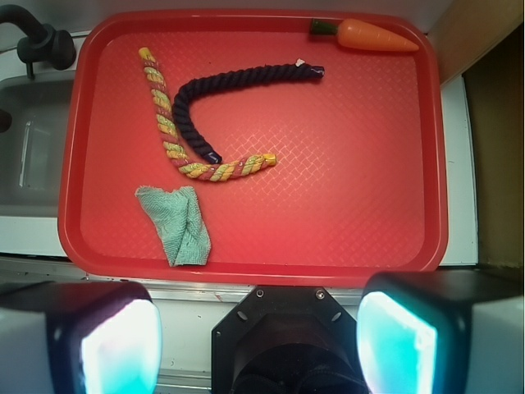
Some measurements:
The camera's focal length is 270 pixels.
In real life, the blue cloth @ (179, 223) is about 8.1cm long.
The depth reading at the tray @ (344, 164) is 27.7cm.
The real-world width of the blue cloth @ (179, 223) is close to 4.7cm.
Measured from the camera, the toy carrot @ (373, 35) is 27.5cm away.
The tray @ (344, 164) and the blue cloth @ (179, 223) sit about 17.6cm from each other.
